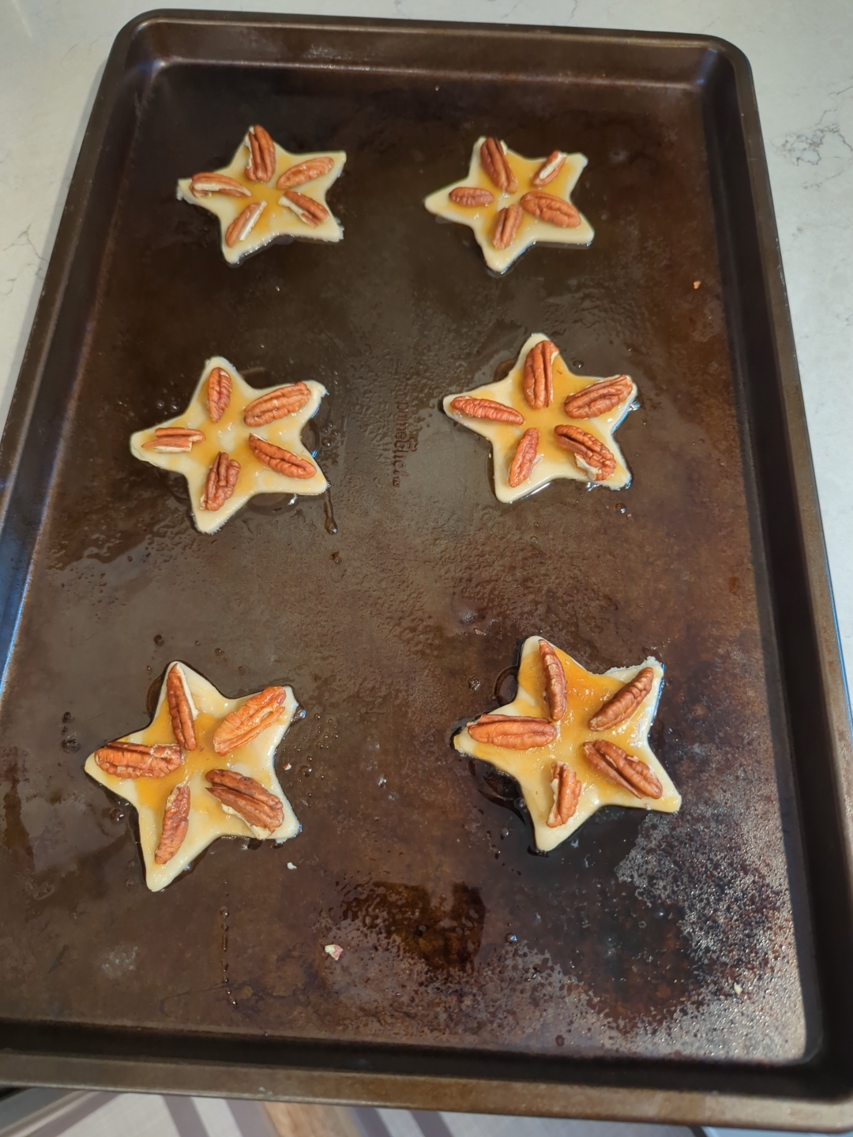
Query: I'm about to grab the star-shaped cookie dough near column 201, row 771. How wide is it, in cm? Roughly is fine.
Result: 7 centimetres
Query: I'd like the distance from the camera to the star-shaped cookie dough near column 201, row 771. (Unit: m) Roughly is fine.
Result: 0.32 metres
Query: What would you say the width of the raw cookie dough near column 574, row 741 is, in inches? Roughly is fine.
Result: 3 inches
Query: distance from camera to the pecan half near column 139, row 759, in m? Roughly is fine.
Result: 0.32 metres
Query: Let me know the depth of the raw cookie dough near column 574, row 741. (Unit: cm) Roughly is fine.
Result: 32 centimetres
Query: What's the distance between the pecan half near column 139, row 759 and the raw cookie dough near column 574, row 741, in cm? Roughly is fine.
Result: 15 centimetres
